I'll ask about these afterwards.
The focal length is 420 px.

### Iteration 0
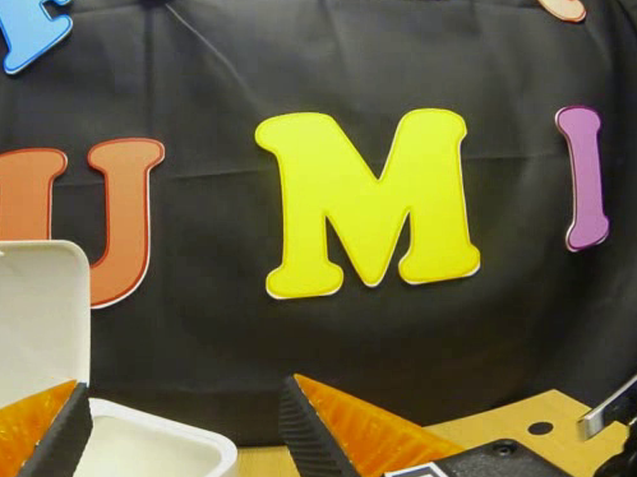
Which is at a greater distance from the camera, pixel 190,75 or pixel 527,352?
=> Pixel 527,352

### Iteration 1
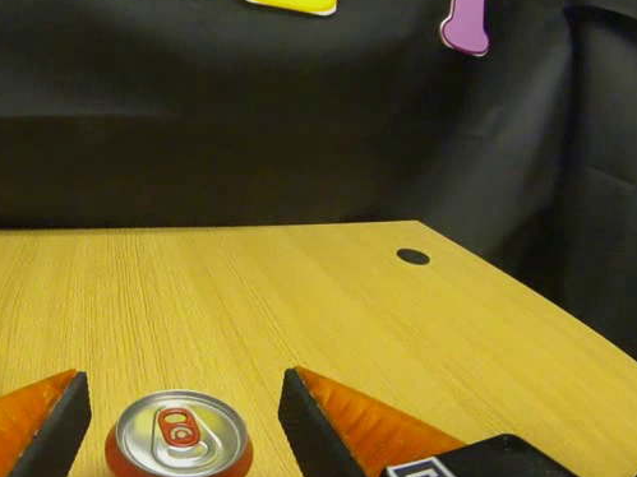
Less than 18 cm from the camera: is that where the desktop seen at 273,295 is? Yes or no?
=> No

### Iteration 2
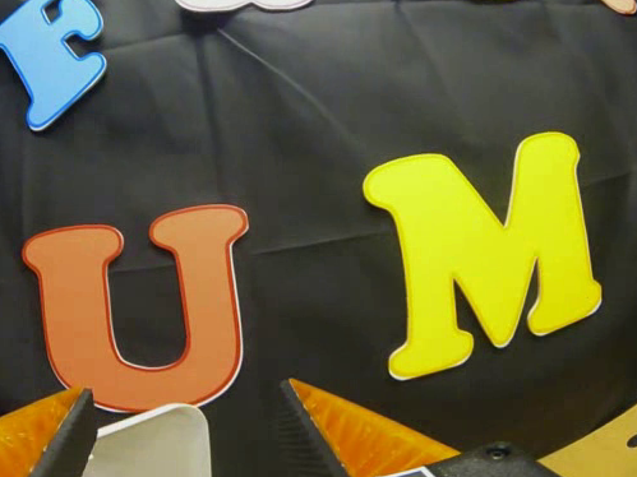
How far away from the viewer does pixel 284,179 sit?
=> Around 48.4 cm
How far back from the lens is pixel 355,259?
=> Around 47.1 cm
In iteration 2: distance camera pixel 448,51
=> Around 51.0 cm
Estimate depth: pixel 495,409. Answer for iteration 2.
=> Around 46.4 cm
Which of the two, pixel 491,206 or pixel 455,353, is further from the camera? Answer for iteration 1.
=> Pixel 491,206
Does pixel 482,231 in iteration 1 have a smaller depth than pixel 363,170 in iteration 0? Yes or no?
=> No
